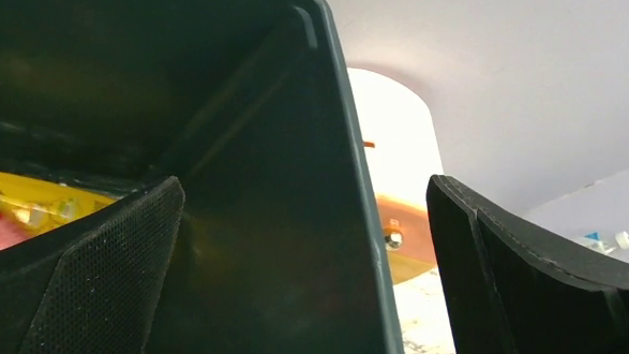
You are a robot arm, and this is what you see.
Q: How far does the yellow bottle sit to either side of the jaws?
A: 20.9 centimetres to the left
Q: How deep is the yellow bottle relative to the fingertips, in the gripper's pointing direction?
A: 10.3 centimetres
